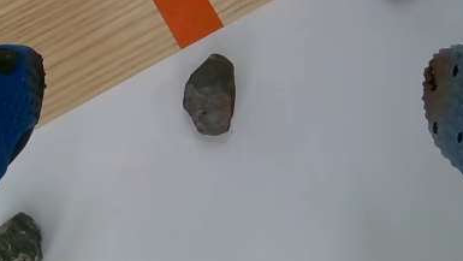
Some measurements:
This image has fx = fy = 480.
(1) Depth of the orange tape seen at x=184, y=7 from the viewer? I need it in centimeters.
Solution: The orange tape seen at x=184, y=7 sits about 19.5 cm away.
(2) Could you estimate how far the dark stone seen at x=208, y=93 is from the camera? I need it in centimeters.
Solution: Around 16.1 cm.
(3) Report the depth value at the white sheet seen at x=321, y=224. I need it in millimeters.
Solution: I'd estimate 177 mm.
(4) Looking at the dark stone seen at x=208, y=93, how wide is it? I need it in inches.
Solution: Around 0.7 in across.
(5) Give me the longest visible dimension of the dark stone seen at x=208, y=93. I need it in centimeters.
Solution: About 2.9 cm.
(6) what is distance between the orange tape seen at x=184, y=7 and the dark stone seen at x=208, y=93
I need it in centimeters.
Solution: approx 4.8 cm
